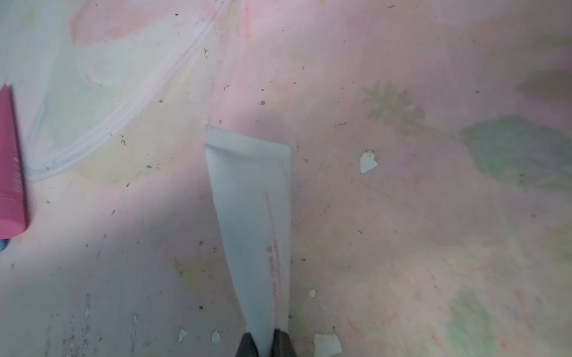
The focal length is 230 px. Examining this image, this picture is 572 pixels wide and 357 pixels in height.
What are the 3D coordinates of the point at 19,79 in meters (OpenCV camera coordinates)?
(-0.257, -0.090, 0.210)

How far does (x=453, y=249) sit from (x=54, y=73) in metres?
0.325

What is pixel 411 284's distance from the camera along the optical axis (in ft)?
0.379

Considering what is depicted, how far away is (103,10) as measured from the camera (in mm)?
203

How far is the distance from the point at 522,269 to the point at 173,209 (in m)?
0.182

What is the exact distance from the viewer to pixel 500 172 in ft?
0.392

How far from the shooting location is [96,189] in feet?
0.533

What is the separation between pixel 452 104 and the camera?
132 mm

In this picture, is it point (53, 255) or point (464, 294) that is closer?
point (464, 294)

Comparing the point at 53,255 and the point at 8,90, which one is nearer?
the point at 53,255

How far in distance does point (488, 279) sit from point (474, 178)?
0.143 ft

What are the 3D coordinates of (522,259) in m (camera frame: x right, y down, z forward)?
(0.103, 0.034, 0.109)

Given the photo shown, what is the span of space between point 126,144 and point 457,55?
214mm

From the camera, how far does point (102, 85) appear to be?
0.605 ft

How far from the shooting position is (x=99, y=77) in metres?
0.187

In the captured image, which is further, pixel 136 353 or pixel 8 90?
pixel 8 90

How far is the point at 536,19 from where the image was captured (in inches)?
5.19
